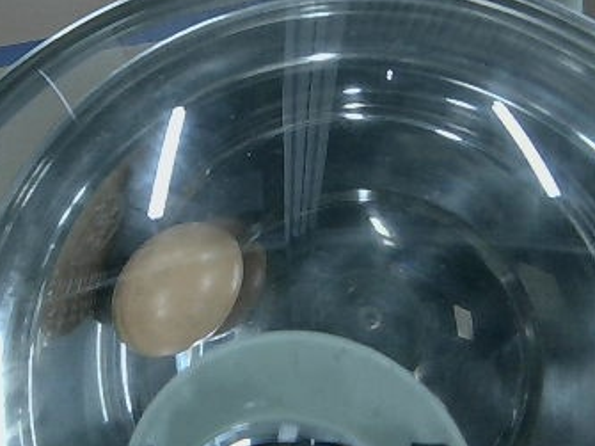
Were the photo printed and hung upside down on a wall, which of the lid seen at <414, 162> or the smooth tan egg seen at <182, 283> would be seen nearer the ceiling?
the smooth tan egg
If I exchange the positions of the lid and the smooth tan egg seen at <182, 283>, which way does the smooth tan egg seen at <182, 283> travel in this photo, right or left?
right
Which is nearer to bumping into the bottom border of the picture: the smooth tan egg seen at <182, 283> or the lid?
the smooth tan egg
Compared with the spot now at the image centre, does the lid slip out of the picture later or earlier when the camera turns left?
earlier
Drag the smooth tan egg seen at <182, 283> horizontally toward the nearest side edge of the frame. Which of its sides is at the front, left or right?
left
